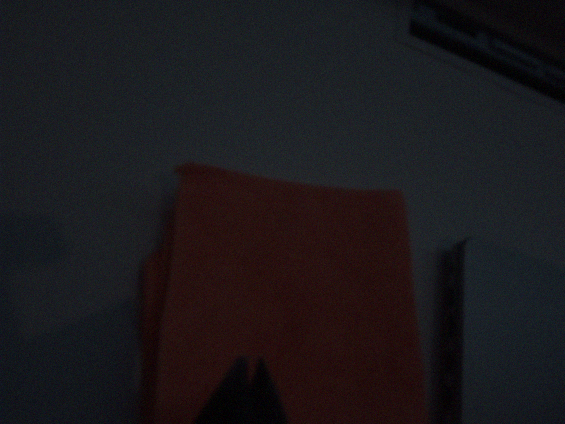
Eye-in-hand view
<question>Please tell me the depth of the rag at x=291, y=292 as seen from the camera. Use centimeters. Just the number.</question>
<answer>23.4</answer>
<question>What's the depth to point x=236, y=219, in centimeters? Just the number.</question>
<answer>23.3</answer>
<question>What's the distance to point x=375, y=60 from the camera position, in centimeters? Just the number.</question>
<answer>35.1</answer>
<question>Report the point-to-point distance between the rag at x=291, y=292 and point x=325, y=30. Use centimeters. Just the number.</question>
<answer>23.4</answer>
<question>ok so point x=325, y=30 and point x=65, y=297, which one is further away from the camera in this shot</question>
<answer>point x=325, y=30</answer>
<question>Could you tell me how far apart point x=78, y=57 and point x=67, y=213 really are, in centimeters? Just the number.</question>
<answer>10.9</answer>
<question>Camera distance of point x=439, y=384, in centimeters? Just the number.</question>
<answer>25.7</answer>
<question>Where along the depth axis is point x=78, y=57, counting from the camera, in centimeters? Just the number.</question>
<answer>26.3</answer>
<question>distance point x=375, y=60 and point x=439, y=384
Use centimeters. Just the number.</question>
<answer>26.1</answer>
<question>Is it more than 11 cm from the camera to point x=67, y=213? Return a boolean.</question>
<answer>True</answer>
